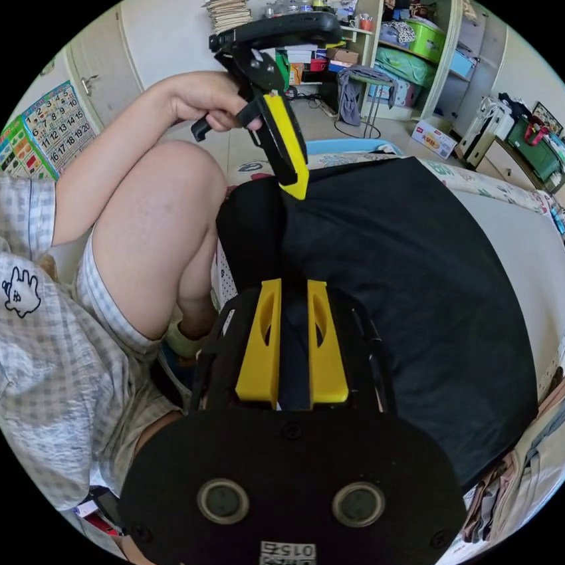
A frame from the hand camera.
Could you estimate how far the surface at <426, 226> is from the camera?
35.4 centimeters
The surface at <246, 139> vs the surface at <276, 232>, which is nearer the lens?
the surface at <276, 232>
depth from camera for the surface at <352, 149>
109.6 centimeters
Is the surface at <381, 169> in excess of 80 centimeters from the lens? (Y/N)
N
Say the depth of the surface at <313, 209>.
38.3 centimeters
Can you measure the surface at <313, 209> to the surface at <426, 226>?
27.6 centimeters
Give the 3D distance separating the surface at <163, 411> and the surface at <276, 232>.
60.5 centimeters
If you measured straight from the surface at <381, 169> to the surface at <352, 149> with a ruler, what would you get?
96.8 centimeters
